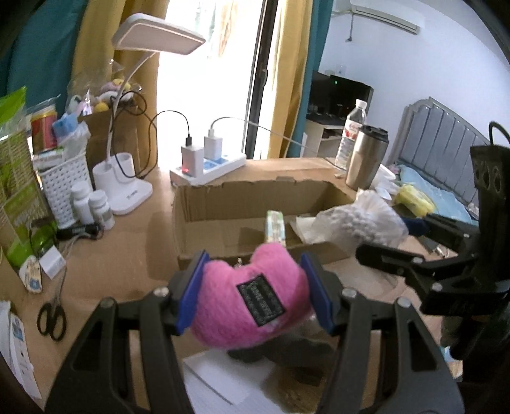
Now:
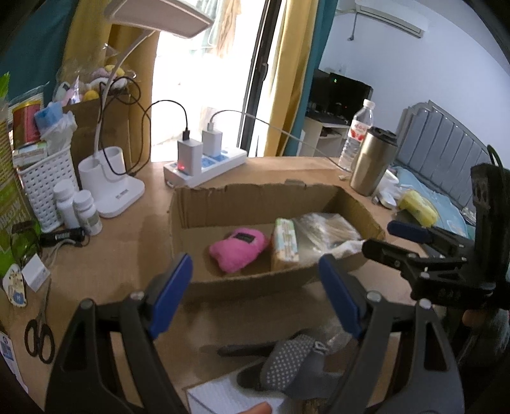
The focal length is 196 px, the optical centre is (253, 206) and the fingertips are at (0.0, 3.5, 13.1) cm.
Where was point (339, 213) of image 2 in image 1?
[330, 206]
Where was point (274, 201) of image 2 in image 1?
[266, 196]
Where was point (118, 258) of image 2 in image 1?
[128, 248]
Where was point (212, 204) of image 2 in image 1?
[210, 200]
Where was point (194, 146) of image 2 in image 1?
[196, 150]
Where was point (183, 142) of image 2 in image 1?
[186, 147]
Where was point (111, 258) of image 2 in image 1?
[122, 247]
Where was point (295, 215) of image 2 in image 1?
[286, 208]
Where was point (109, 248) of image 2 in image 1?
[120, 240]
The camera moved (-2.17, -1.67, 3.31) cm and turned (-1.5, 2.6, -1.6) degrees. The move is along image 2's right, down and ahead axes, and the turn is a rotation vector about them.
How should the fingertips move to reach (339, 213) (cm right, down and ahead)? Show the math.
Same point in image 1: (330, 206)
Lens distortion: too large to triangulate
Depth by eye ≈ 31.1 cm
Right of the camera ≈ 14.8 cm
Down from the camera ≈ 1.2 cm
Offset = (right, down, depth) - fingertips = (14.8, 1.2, 31.1) - (0.0, 3.5, 13.1) = (14.8, -2.3, 18.0) cm
Is that point where the fingertips would close? no
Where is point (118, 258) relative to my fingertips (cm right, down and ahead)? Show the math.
Same point in image 1: (128, 248)
Lens distortion: too large to triangulate
Depth by eye ≈ 20.0 cm
Right of the camera ≈ -17.2 cm
Down from the camera ≈ 6.7 cm
Offset = (right, down, depth) - fingertips = (-17.2, 6.7, 20.0) - (0.0, 3.5, 13.1) = (-17.2, 3.2, 6.9) cm
Is that point where the fingertips would close? no
